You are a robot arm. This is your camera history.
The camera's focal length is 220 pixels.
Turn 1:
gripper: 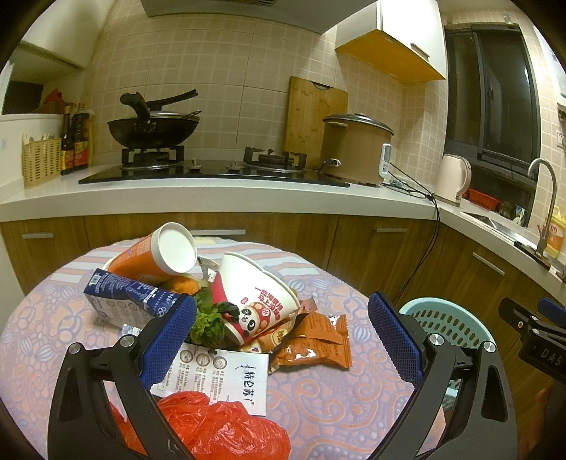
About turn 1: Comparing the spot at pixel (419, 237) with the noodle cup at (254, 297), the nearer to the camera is the noodle cup at (254, 297).
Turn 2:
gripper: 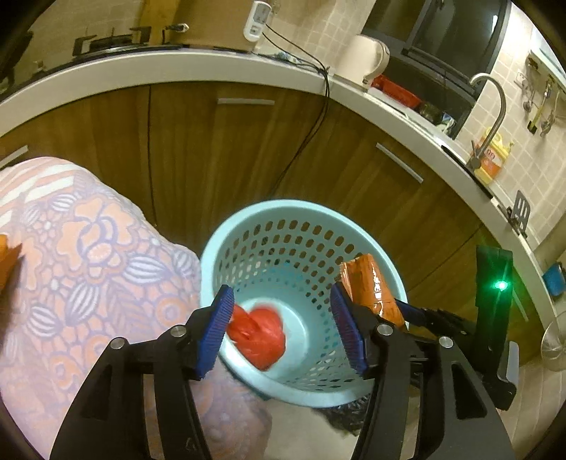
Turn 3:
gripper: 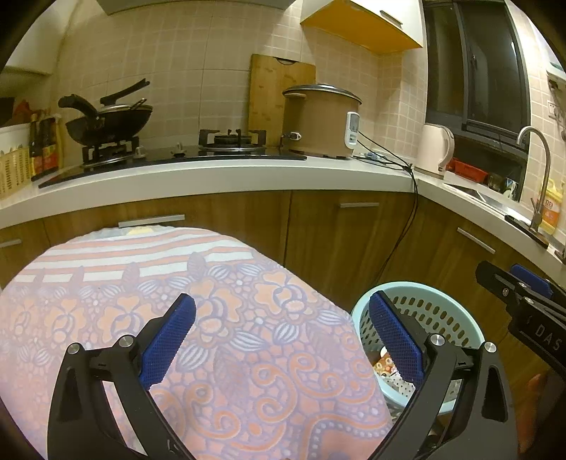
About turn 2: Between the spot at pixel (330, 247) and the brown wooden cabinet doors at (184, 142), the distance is 339 millimeters.
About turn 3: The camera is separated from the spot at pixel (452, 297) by 498 millimeters.
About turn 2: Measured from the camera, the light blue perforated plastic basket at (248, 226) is 280 millimeters away.
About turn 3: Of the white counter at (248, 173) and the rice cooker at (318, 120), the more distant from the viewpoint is the rice cooker.
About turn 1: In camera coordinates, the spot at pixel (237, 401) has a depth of 104 millimeters.
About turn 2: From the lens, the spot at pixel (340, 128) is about 515 millimeters away.
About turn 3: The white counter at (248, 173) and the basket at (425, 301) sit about 434 millimeters from each other.
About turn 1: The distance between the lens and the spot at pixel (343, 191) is 507 millimeters.
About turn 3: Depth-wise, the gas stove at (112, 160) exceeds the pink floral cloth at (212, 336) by 251 millimeters.
